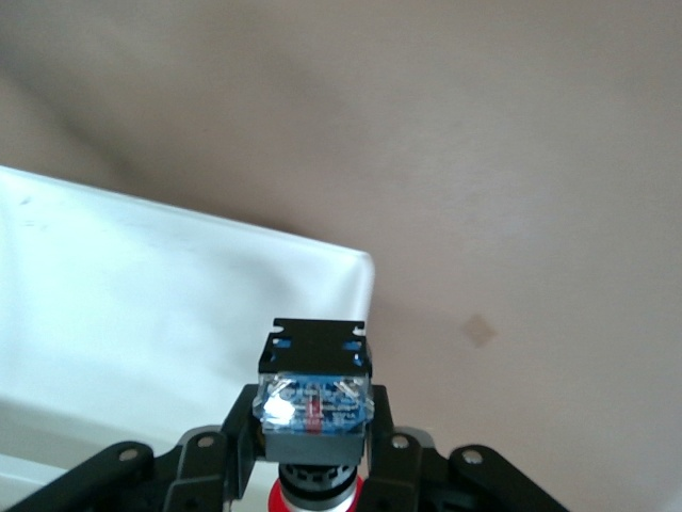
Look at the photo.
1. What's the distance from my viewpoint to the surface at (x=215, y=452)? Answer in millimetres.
112 millimetres
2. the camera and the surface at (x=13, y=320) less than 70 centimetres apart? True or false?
true
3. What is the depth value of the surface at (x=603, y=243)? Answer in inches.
15.5 inches
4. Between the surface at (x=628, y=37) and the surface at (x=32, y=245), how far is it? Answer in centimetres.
51.4 centimetres
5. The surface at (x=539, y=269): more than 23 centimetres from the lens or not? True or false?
true
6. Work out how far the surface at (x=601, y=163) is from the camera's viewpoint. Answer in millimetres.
382 millimetres
